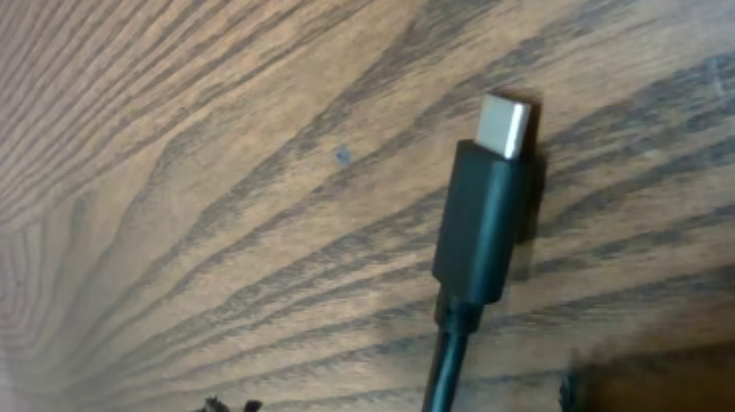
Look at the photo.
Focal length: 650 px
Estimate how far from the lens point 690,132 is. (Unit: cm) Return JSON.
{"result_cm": 7.0}
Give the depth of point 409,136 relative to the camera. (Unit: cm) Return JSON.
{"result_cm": 10.2}
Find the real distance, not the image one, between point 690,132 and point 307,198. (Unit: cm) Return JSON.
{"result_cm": 7.4}
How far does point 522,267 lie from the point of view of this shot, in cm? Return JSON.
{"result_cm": 9.3}
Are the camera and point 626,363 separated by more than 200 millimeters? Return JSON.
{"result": false}
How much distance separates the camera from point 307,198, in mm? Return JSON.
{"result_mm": 127}
